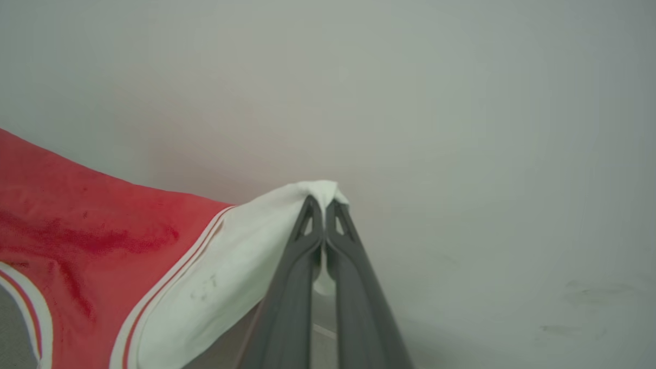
(1) Point (177, 94) is how far from the camera? Tell me briefly.
Solution: About 34.6 cm.
(2) For the log: distance between point (177, 94) and point (257, 129)? Tell me briefly.
Solution: 11.9 cm
(3) Out of point (101, 11) and point (99, 123), which one is the farther away? Tell me briefly.
Solution: Point (99, 123) is farther.
